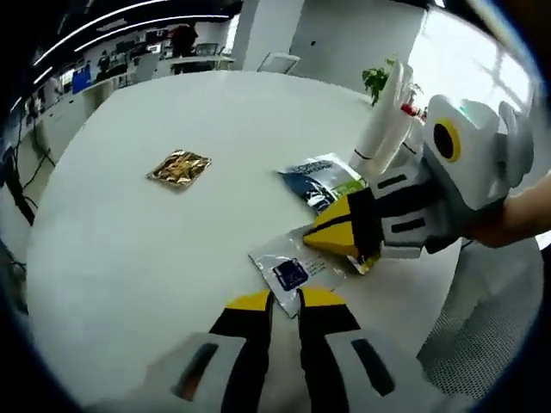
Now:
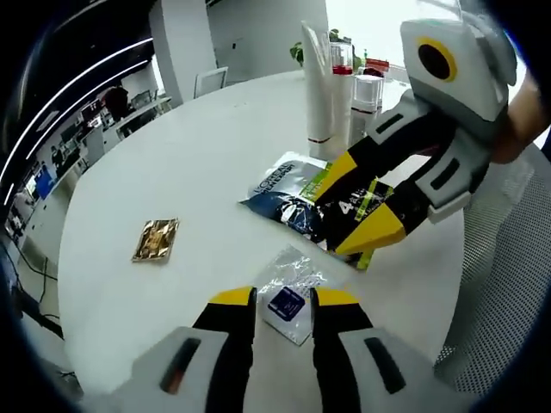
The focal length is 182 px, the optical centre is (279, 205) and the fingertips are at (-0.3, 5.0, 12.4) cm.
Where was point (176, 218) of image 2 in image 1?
[209, 158]
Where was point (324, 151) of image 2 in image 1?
[362, 167]
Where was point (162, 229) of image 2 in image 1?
[190, 162]
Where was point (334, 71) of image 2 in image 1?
[402, 108]
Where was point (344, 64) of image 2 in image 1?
[412, 106]
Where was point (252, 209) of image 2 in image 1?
[286, 182]
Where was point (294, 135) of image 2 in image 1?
[341, 143]
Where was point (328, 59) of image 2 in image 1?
[402, 96]
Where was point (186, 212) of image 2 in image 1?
[218, 158]
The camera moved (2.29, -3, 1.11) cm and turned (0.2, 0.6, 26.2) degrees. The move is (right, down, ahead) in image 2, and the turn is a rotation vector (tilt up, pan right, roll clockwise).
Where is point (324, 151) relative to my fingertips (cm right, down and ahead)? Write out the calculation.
In image 1: (362, 167)
Lens distortion: too large to triangulate
Depth by eye ≈ 23.8 cm
Right of the camera ≈ 6.2 cm
Down from the camera ≈ -7.4 cm
Offset = (right, down, depth) − fingertips = (6.2, -7.4, 23.8) − (-0.3, 5.0, 12.4) = (6.5, -12.4, 11.4) cm
Between the fingers? no
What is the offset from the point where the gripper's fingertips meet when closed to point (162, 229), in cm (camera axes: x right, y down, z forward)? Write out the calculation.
In image 1: (190, 162)
Lens distortion: too large to triangulate
Depth by eye ≈ 19.5 cm
Right of the camera ≈ -14.9 cm
Down from the camera ≈ 3.0 cm
Offset = (right, down, depth) − fingertips = (-14.9, 3.0, 19.5) − (-0.3, 5.0, 12.4) = (-14.6, -2.0, 7.1) cm
Between the fingers? no
